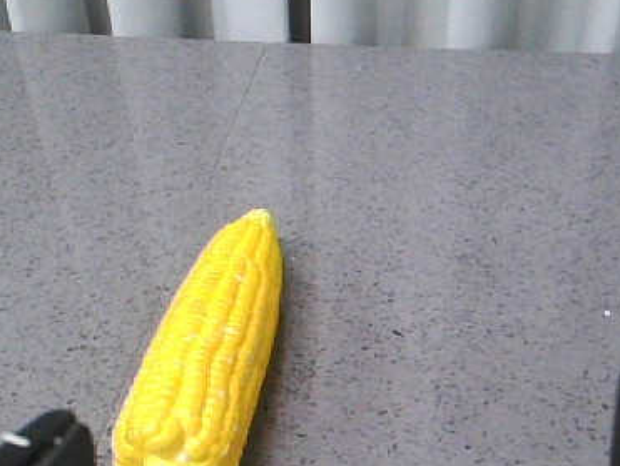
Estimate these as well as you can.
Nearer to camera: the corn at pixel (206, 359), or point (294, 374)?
corn at pixel (206, 359)
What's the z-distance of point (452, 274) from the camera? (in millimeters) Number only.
437
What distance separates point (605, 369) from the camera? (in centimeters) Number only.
37.7
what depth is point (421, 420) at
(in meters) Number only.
0.354
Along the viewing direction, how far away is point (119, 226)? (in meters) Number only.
0.480
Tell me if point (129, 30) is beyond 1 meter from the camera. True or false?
False.
